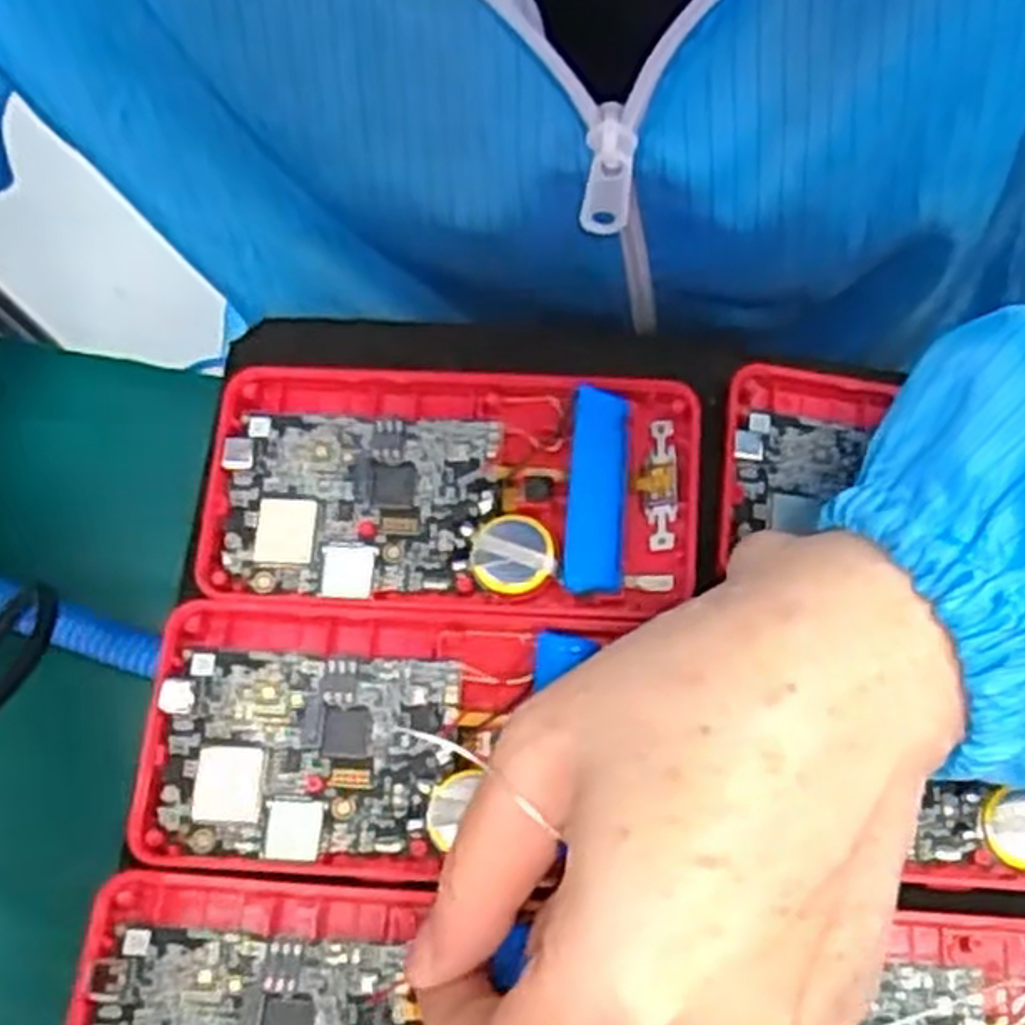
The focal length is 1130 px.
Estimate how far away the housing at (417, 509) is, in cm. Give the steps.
Endpoints: (205, 478), (698, 506)
Real span ≈ 12.2 cm
Span in pixels = √((698 - 205)² + (506 - 478)²) = 494 px
Depth = focal length × real span / span in pixels = 1130 × 12.2 / 494 = 27.9 cm
